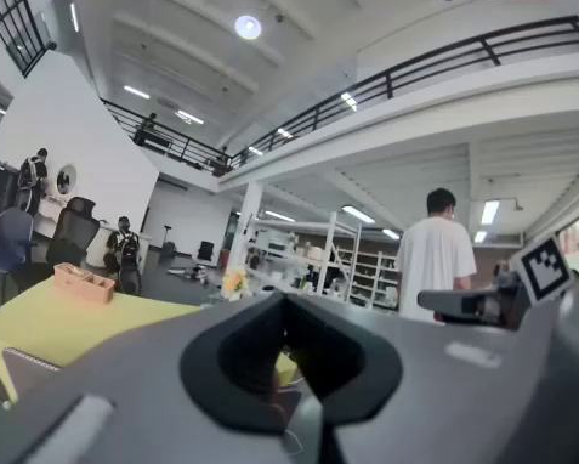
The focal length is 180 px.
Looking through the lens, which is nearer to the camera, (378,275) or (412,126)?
(412,126)

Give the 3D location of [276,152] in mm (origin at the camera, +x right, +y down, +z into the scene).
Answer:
(-222, -1358, 2916)

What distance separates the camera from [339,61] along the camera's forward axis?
283.1 cm

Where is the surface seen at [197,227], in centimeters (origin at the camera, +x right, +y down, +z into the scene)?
(-333.2, -9.3, 617.0)

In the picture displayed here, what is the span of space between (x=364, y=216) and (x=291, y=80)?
4.04 meters

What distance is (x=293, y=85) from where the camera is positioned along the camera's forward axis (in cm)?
381.6

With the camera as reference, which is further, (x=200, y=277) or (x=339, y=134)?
(x=200, y=277)

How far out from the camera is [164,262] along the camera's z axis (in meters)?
4.33

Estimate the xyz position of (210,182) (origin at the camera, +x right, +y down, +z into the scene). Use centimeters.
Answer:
(-249.7, -151.7, 530.5)

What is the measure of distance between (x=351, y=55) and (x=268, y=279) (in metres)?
4.51

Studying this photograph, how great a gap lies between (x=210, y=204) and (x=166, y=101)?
5.04 m

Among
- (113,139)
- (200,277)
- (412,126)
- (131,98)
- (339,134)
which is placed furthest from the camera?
(131,98)

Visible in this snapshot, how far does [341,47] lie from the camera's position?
269.6cm

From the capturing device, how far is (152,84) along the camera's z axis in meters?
4.77

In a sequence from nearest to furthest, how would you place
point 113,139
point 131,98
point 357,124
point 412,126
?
point 412,126 → point 357,124 → point 113,139 → point 131,98

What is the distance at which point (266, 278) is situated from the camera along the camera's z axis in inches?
105.27

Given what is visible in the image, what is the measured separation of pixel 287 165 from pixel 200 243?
5037mm

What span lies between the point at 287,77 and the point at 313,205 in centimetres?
390.6

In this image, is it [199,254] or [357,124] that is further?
[199,254]

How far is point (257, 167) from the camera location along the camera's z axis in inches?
136.06

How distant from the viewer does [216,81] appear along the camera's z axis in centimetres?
492.8

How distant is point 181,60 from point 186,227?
19.374 feet

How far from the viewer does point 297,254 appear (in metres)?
2.63
